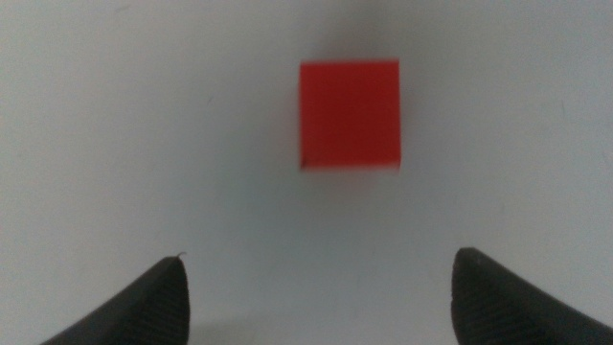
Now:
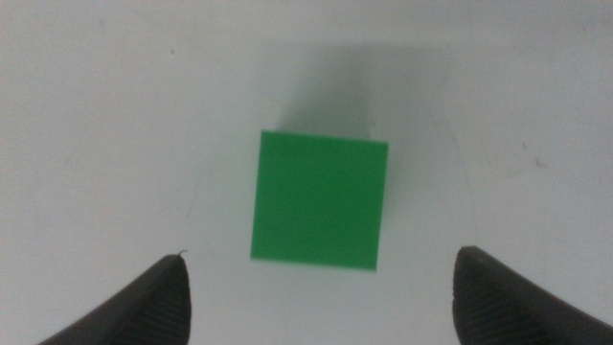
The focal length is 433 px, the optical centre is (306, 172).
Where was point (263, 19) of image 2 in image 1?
hidden
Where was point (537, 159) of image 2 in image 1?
out of view
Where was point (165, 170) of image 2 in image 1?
out of view
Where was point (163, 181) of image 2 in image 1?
out of view
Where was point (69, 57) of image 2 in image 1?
out of view
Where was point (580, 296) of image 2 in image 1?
out of view
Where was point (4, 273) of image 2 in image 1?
out of view
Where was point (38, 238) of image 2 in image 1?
out of view
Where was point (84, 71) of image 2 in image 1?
out of view
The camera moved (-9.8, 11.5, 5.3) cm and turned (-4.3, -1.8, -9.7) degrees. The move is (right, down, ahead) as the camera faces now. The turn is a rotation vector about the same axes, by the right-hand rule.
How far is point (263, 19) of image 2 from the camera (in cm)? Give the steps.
Match in image 1: hidden, so can't triangulate
Depth by eye ≈ 21.2 cm
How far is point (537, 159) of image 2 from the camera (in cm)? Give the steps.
Match in image 1: out of view, so can't triangulate
Depth by eye ≈ 21.6 cm
